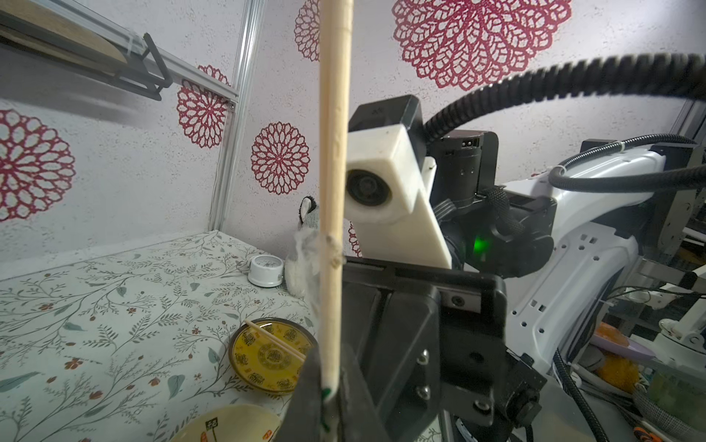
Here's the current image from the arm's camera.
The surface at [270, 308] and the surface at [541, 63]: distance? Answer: A straight line from the surface at [270, 308] to the surface at [541, 63] would be 77.0 cm long.
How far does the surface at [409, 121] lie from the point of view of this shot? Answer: The distance from the camera to the surface at [409, 121] comes out to 10.1 cm.
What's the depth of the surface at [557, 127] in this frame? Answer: The z-distance from the camera to the surface at [557, 127] is 55.5 cm.
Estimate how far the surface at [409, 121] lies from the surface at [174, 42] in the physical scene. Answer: Measured point to point, the surface at [174, 42] and the surface at [409, 121] are 71.1 cm apart.
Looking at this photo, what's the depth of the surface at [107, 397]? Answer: In camera coordinates, the surface at [107, 397] has a depth of 28.0 cm.
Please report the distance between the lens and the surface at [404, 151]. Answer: From the lens, the surface at [404, 151] is about 9.7 cm away.
